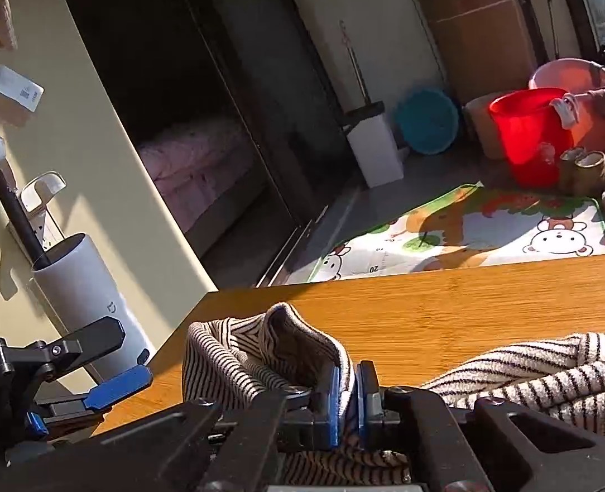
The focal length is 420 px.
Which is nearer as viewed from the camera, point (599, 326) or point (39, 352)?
point (39, 352)

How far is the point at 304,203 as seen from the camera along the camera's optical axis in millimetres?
1890

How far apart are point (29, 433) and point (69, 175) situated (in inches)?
29.26

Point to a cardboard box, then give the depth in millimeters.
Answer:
(481,25), 1687 millimeters

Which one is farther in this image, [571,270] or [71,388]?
[71,388]

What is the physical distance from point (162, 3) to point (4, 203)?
142.7 cm

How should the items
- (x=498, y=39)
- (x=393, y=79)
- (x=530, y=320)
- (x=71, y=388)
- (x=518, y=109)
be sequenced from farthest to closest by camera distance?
(x=393, y=79), (x=498, y=39), (x=518, y=109), (x=71, y=388), (x=530, y=320)

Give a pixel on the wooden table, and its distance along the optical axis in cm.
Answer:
(509, 293), 29.8 cm

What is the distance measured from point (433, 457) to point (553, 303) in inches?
10.33

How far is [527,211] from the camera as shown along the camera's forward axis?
130.4 cm

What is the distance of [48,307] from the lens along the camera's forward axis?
0.550m

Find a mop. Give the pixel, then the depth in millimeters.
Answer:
(80, 293), 522 millimeters

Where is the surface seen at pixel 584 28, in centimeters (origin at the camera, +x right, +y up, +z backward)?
(147.2, 121.9, -163.7)

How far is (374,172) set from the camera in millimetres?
2082

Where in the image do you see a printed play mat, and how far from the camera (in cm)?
(481,226), 135.7 cm

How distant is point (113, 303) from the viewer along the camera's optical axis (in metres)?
0.562

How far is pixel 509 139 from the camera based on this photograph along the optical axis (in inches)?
55.35

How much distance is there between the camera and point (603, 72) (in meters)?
1.405

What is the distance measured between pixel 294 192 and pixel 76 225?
1.176 meters

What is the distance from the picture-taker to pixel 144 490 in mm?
55

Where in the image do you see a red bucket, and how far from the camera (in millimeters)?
(532, 137), 1318 millimeters

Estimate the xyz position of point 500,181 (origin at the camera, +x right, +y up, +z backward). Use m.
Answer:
(0.814, 0.278, -1.579)
